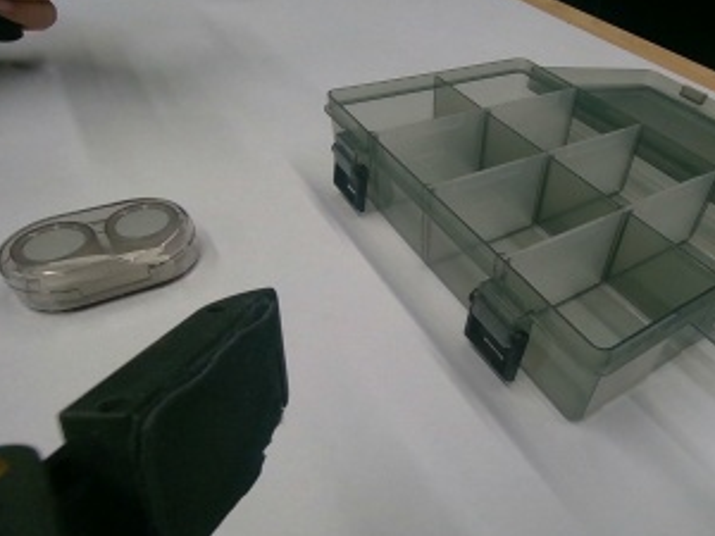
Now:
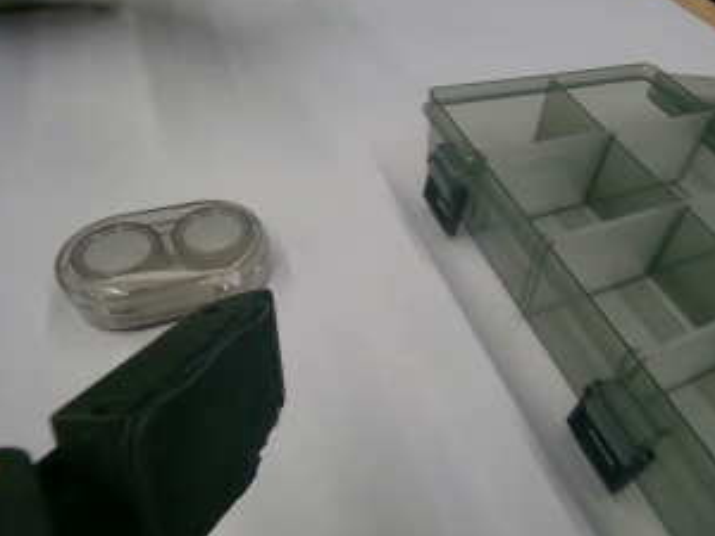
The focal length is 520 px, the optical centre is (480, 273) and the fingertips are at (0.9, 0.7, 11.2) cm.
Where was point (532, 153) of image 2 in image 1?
[421, 132]
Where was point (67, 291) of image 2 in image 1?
[8, 278]
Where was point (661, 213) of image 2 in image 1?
[529, 162]
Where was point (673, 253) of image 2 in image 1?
[552, 201]
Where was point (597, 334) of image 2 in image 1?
[478, 256]
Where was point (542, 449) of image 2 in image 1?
[446, 360]
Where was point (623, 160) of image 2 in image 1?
[501, 132]
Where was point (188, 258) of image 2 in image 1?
[119, 243]
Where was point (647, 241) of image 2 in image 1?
[525, 191]
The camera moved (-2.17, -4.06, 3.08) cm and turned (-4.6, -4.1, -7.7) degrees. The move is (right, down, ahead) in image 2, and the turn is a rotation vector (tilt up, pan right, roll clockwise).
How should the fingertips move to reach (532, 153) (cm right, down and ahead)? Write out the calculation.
Match in image 1: (421, 132)
Lens distortion: small
Without the rotation = (421, 132) rotated by (4.6, 4.1, 7.7) degrees = (480, 83)
Shift in y = 83 - 153 = -70 px
Pixels from centre = 83 - 273 = -190 px
Depth = (focal length * move down - pixels from centre * move ahead) / shift = (520 * (-4.06) - (-190) * 3.08) / (-70) = (-2111.2 - (-585.2)) / (-70) = -1526 / (-70) = 21.8 cm
Right of the camera = (x - centre x) * depth / focal length = (532 - 480) * 21.8 / 520 = 2.2 cm
Down from the camera = (y - centre y) * depth / focal length = (153 - 273) * 21.8 / 520 = -5.0 cm
From the fingertips = (right, down, depth) - fingertips = (2.2, -5.0, 21.8) - (0.9, 0.7, 11.2) = (1.3, -5.7, 10.6) cm
Between the fingers? no
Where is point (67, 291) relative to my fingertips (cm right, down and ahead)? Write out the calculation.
Match in image 1: (8, 278)
Lens distortion: small
Without the rotation = (8, 278) rotated by (4.6, 4.1, 7.7) degrees = (75, 180)
Shift in y = 180 - 291 = -111 px
Pixels from centre = 180 - 273 = -93 px
Depth = (focal length * move down - pixels from centre * move ahead) / shift = (520 * (-4.06) - (-93) * 3.08) / (-111) = (-2111.2 - (-286.44)) / (-111) = -1824.76 / (-111) = 16.4 cm
Right of the camera ≈ -13.2 cm
Down from the camera ≈ 0.6 cm
From the fingertips = (right, down, depth) - fingertips = (-13.2, 0.6, 16.4) - (0.9, 0.7, 11.2) = (-14.1, -0.1, 5.2) cm
Between the fingers? no
